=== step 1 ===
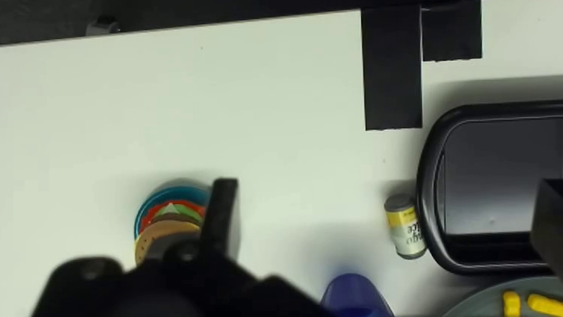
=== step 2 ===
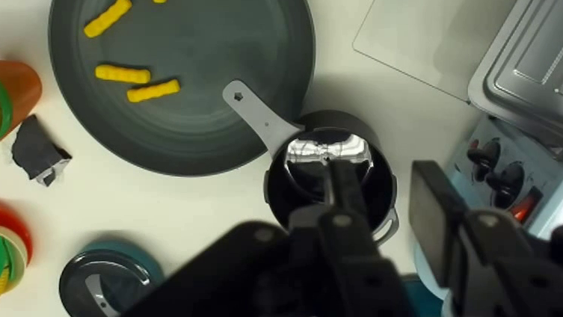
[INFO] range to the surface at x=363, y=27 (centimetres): 52.4
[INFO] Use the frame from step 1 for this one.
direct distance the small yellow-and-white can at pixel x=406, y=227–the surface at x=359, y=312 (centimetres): 8.6
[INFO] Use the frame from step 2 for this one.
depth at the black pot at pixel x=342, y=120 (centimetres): 52.0
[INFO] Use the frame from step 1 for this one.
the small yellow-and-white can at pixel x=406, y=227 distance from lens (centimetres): 49.2
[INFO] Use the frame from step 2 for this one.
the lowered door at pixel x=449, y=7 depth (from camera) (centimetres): 51.1
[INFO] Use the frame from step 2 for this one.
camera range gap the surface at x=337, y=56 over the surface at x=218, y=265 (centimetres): 42.5
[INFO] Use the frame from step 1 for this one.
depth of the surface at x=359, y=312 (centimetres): 46.3
